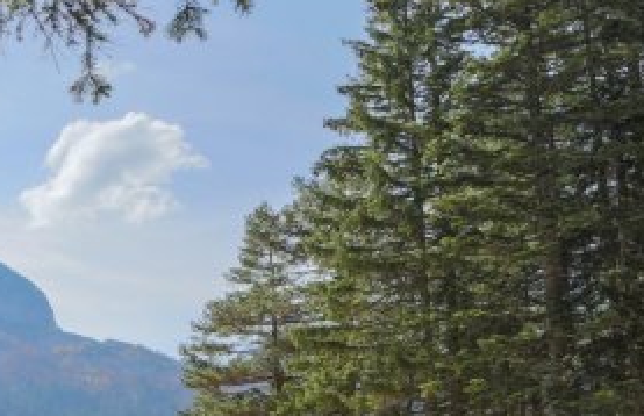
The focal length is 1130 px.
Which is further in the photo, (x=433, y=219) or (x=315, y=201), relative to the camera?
(x=315, y=201)

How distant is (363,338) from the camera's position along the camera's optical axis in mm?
28275

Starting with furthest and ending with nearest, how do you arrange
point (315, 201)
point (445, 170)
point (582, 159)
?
point (315, 201), point (445, 170), point (582, 159)

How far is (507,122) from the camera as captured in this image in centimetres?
2490

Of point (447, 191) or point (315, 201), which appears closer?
point (447, 191)

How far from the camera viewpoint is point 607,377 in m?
24.4

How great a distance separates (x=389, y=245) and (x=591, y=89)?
6613mm

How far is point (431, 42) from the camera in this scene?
29270 mm

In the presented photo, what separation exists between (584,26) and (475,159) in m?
3.70

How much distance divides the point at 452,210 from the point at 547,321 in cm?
316

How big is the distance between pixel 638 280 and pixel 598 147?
2.88 meters

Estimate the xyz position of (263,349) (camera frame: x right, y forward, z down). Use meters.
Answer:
(-1.87, 36.32, 4.56)

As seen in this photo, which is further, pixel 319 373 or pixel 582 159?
pixel 319 373

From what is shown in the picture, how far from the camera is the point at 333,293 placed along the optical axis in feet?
96.8

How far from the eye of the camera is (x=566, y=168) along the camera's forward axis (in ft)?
80.0

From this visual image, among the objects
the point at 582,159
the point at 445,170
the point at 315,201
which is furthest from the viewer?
the point at 315,201

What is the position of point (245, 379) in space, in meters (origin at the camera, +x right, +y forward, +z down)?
(-2.48, 36.60, 5.59)

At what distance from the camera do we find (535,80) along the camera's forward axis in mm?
25601

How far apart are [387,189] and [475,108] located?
12.9 feet

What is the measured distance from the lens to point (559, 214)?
959 inches

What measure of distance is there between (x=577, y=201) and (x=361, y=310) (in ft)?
21.5

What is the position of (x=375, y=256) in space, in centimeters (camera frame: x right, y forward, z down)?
(130, 2877, 124)

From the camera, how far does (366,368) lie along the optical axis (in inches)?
1071
